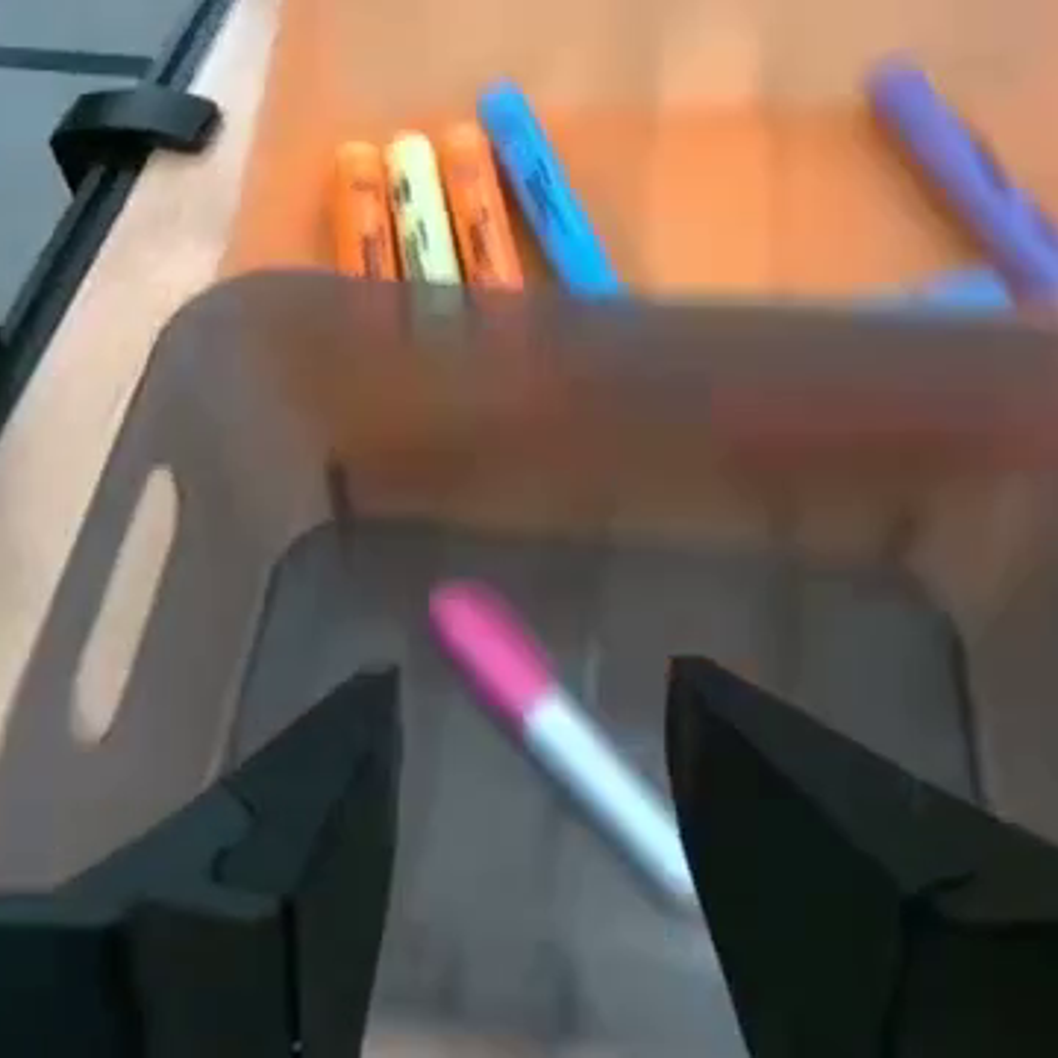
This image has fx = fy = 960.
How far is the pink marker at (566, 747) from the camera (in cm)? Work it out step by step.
Physical size ≈ 1.7 cm
Edge pixels: (541, 768), (598, 722)
Size in pixels = √((598 − 541)² + (768 − 722)²) = 73 px
Depth = focal length × physical size / size in pixels = 960 × 1.7 / 73 = 22.4 cm
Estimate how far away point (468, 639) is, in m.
0.231
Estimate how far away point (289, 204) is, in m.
0.272
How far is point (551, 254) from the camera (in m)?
0.292
